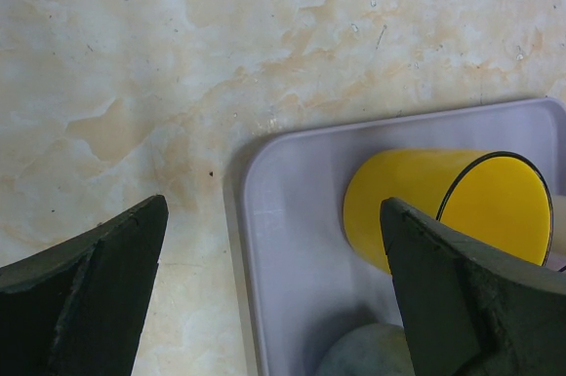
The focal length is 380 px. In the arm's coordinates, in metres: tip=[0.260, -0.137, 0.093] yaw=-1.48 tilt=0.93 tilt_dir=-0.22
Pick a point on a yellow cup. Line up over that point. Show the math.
Yellow cup: at (488, 196)
Going straight down, the gripper lands at: (223, 190)
Error right in the picture ≈ 0.152 m
Error up in the picture ≈ -0.004 m
Picture right, in the arm's axes = (cos(yaw), sin(yaw)) = (cos(-1.48), sin(-1.48)) = (0.091, -0.996)
Picture up, in the arm's axes = (-sin(yaw), cos(yaw)) = (0.996, 0.091)
Move = error right × picture right + error up × picture up = 0.152 × (0.091, -0.996) + (-0.004) × (0.996, 0.091) = (0.010, -0.152) m
Goal = tip + move = (0.260, -0.137) + (0.010, -0.152) = (0.270, -0.289) m
Distance to move = √(0.010² + (-0.152)²) = 0.152 m
Lined up before the move (within 0.02 m)? 0.152 ≥ 0.02, so no
